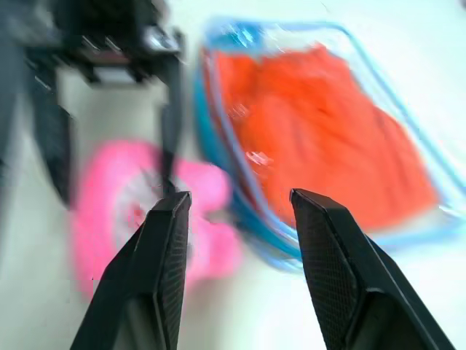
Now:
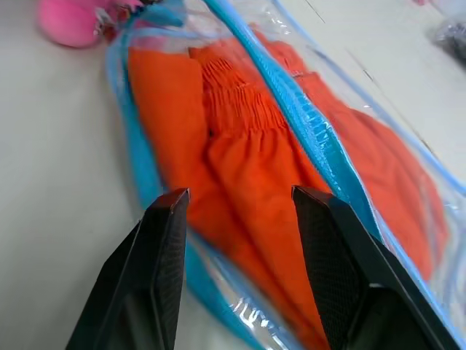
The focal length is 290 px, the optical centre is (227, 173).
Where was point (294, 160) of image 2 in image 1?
hidden
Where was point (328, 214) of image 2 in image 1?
on the gripper
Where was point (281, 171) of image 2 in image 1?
hidden
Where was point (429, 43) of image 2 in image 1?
out of view
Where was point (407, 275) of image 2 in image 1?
on the gripper
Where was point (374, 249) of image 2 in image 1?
on the gripper
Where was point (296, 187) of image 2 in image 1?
on the gripper
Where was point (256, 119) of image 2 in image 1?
hidden
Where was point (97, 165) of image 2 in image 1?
hidden
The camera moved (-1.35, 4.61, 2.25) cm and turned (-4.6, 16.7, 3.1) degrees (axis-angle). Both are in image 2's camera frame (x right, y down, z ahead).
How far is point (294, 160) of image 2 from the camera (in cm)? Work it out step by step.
Match in image 1: hidden, so can't triangulate
Estimated depth ≈ 16.2 cm
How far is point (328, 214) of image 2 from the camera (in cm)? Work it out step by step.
Match in image 1: it moves with the camera, so can't triangulate
Estimated depth ≈ 7.4 cm
